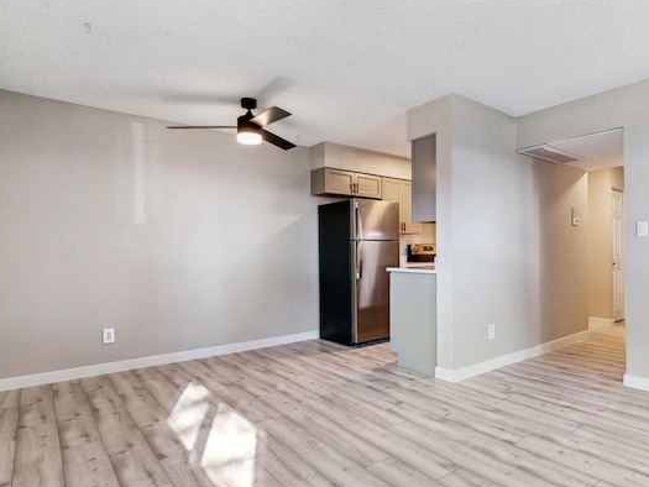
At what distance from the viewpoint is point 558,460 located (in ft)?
6.46

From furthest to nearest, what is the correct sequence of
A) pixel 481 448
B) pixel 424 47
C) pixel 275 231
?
pixel 275 231
pixel 424 47
pixel 481 448

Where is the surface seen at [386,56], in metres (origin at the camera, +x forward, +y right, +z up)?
(2.73, 0.43, 1.30)

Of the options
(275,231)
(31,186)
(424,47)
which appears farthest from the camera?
(275,231)

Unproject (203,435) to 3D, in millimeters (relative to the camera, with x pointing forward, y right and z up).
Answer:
(2394, -727, -1163)

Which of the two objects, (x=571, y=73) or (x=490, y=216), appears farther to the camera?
(x=490, y=216)

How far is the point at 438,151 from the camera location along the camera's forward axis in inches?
135

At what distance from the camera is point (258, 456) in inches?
83.6

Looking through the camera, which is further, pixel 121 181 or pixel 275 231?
pixel 275 231

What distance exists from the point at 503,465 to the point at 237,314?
321cm

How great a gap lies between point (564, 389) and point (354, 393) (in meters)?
1.66

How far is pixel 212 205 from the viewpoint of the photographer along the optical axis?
14.3 feet

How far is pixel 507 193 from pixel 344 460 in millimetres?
2922

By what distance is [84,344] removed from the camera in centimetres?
366

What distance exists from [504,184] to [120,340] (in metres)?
3.99

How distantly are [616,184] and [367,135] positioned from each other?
13.2ft

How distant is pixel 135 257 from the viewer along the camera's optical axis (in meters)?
3.92

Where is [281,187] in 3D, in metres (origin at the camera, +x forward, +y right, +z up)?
(4.87, -0.52, 0.69)

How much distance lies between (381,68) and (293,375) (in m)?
2.68

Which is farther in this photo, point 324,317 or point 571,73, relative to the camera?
point 324,317

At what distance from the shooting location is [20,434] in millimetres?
2504

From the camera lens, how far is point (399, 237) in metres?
5.45

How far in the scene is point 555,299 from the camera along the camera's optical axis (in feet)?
13.9
